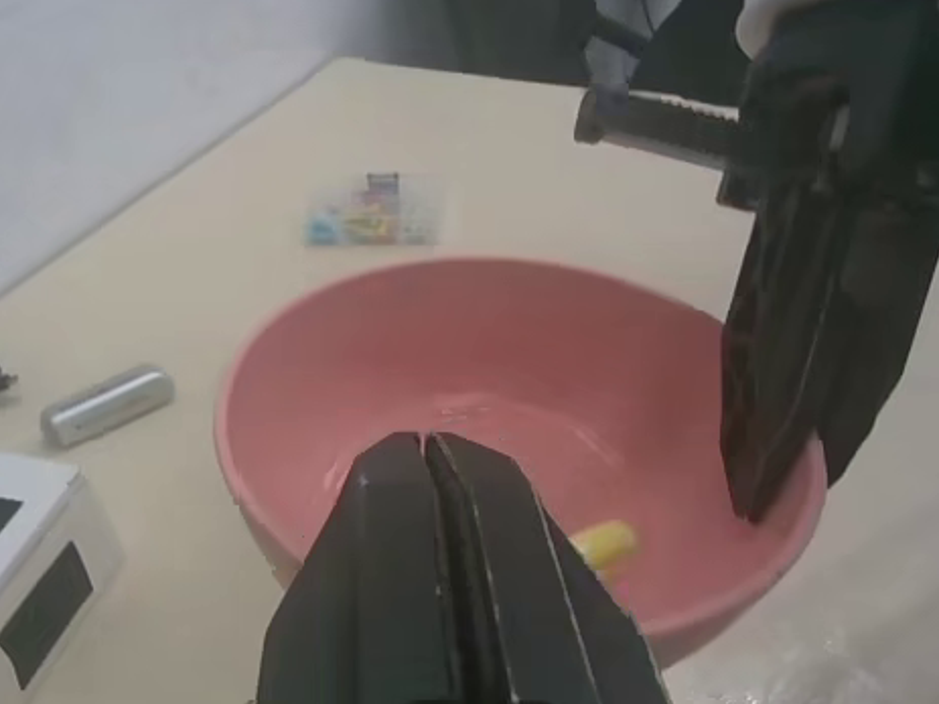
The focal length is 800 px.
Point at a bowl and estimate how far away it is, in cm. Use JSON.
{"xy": [579, 372], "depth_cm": 25.2}
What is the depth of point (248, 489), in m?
0.191
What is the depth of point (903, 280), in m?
0.161
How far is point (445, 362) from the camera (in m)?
0.267
